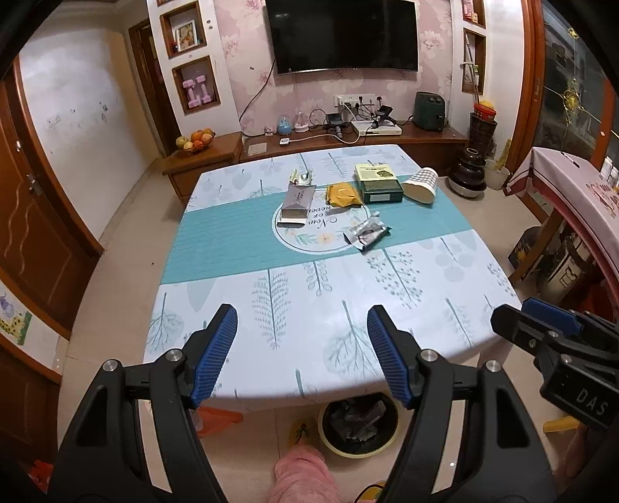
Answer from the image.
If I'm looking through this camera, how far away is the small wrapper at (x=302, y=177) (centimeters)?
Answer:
62.8
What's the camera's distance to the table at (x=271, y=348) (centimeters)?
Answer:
33.0
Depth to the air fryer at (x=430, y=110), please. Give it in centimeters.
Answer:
153.6
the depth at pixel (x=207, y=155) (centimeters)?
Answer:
132.1
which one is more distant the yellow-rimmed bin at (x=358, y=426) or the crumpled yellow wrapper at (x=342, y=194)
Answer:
yellow-rimmed bin
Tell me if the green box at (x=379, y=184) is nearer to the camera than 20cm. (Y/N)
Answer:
N
